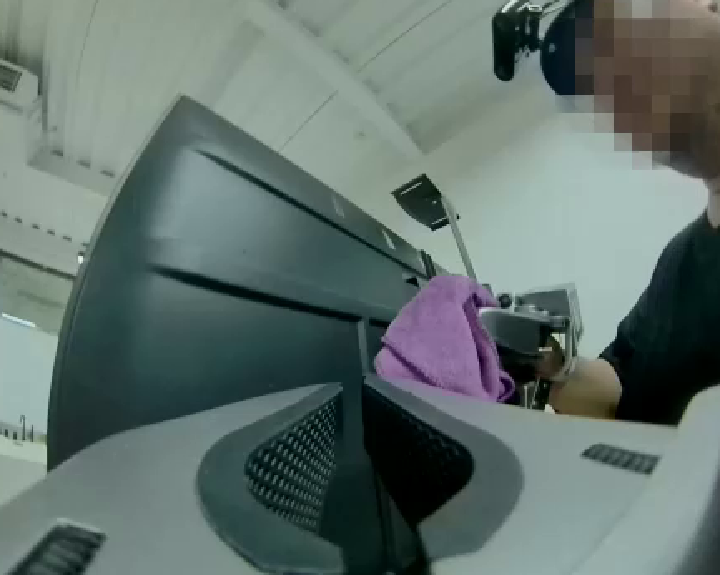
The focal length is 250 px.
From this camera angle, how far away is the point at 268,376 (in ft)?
0.663

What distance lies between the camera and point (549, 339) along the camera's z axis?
20.6 centimetres

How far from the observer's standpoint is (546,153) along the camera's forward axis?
3.585 ft

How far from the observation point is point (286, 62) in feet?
3.433

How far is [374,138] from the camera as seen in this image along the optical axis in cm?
163.5

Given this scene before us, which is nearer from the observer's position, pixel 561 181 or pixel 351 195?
pixel 561 181

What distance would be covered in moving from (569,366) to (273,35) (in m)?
1.583

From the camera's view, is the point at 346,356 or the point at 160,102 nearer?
the point at 346,356

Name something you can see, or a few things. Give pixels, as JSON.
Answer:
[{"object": "cloth", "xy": [448, 338]}]

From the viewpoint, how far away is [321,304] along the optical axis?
0.281m

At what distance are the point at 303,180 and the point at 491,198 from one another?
1.290m

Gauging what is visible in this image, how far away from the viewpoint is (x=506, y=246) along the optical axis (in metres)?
1.218

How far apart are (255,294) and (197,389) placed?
0.095 metres

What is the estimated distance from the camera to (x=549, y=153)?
42.55 inches

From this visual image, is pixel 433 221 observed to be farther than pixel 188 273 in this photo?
Yes

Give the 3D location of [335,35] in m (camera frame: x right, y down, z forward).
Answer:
(-0.124, -1.331, 0.953)

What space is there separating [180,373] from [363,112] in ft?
5.357

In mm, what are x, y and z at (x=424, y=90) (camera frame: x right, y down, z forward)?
(430, -1257, 1310)
